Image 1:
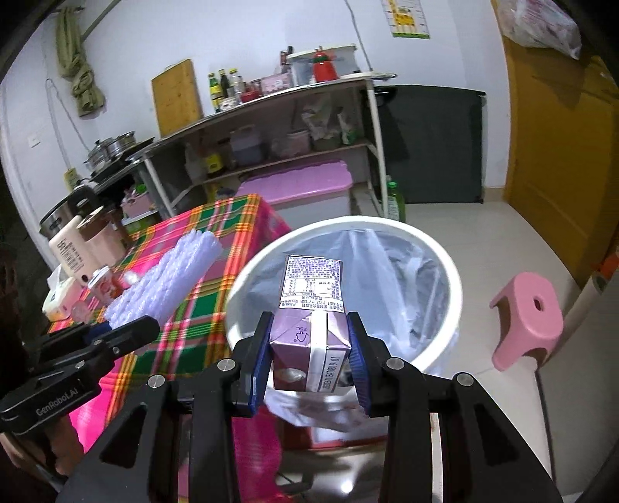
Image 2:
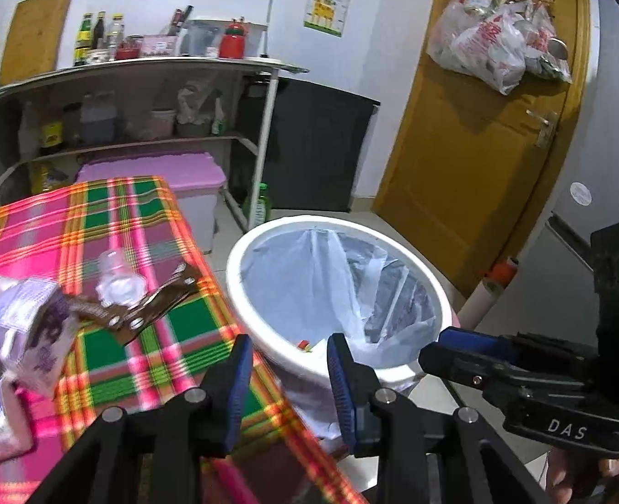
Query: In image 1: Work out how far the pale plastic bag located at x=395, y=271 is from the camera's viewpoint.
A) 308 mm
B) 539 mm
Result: A) 308 mm
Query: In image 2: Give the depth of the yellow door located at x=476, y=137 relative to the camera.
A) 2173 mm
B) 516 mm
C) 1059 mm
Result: C) 1059 mm
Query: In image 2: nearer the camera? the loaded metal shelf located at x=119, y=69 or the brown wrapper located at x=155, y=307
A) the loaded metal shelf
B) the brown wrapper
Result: B) the brown wrapper
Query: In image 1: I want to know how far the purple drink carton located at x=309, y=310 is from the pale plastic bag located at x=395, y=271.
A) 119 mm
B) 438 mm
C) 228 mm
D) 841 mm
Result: C) 228 mm
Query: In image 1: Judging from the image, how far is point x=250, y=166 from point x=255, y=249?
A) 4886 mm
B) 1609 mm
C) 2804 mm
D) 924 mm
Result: D) 924 mm
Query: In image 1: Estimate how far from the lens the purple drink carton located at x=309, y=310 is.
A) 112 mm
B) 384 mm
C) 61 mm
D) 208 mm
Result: A) 112 mm
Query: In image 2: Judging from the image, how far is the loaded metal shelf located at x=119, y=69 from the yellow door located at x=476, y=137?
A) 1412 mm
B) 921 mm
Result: A) 1412 mm
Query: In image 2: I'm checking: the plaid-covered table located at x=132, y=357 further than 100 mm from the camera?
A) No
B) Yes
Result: B) Yes
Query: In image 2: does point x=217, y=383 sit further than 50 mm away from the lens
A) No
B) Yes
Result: B) Yes
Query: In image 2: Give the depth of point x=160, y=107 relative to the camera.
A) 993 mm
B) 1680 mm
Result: A) 993 mm
